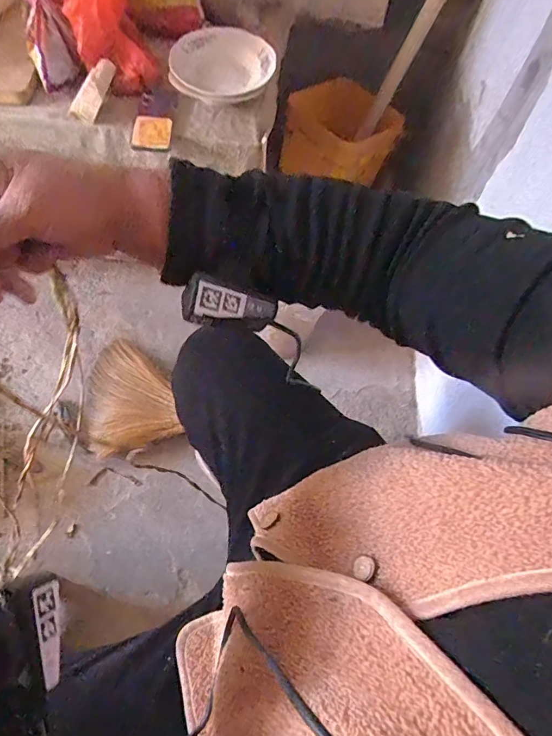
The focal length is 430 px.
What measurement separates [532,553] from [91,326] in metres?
1.189

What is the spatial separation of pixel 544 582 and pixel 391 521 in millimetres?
91

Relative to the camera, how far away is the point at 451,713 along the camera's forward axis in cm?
17.3

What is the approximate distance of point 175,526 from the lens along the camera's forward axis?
3.010 feet

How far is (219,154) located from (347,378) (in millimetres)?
614

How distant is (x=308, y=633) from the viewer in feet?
0.837

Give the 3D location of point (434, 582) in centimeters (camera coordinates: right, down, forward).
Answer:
(8.4, 12.0, 23.2)

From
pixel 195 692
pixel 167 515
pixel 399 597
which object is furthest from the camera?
pixel 167 515

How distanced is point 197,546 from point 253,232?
30.15 inches

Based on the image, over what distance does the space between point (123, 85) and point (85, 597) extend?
1.092m

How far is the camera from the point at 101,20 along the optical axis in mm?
944

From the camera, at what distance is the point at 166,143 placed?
35.14 inches

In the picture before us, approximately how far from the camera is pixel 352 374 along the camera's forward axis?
1.190 m

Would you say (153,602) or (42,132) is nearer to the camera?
(153,602)

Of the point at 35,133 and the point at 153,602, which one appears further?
the point at 35,133

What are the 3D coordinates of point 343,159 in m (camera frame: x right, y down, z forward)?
(0.161, -0.531, 1.258)

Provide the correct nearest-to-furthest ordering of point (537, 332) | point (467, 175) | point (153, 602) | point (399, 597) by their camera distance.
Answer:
point (399, 597) < point (537, 332) < point (153, 602) < point (467, 175)

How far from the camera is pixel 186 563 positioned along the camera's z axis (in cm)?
87.0

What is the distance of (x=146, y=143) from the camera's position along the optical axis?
2.911 feet

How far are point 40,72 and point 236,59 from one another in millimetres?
416

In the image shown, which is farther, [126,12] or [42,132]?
[126,12]

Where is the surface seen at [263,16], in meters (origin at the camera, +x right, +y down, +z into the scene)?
(-0.050, -0.869, 1.231)

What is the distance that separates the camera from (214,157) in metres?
0.945
